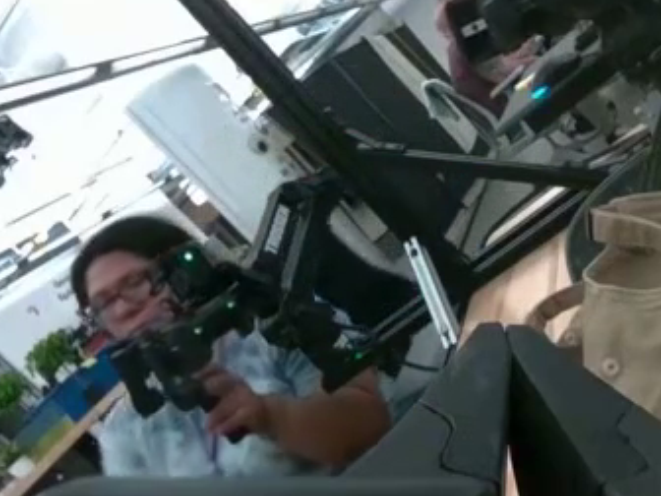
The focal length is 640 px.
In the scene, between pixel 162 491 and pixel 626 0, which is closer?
pixel 162 491

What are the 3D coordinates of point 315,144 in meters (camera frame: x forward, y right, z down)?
(0.798, -0.015, -0.127)

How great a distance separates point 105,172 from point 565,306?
4601 mm

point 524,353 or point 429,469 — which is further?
point 524,353

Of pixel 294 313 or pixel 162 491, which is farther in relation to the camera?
pixel 294 313

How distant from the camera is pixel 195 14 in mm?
754

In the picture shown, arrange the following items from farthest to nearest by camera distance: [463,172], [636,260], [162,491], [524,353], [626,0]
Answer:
[463,172], [626,0], [636,260], [524,353], [162,491]

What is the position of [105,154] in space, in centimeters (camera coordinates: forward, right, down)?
(465.9, -149.9, -64.1)

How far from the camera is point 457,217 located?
81.6 centimetres

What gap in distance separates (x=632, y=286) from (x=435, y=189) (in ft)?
1.612

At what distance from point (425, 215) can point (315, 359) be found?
29.8 cm

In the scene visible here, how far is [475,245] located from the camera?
84.1 cm

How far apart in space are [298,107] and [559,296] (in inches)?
16.82

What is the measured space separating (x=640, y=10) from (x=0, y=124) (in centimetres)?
453.5

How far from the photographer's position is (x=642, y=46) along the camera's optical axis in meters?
0.489

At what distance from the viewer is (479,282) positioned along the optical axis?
81.2 cm

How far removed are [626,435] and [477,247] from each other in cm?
79.5

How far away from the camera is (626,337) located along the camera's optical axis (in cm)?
30.5

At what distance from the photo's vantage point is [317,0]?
4306mm

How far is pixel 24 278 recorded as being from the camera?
4623 mm

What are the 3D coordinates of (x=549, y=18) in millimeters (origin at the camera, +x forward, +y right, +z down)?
(480, 173, -182)

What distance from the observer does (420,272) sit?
0.796 meters

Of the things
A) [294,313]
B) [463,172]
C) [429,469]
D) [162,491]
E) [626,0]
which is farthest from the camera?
[294,313]
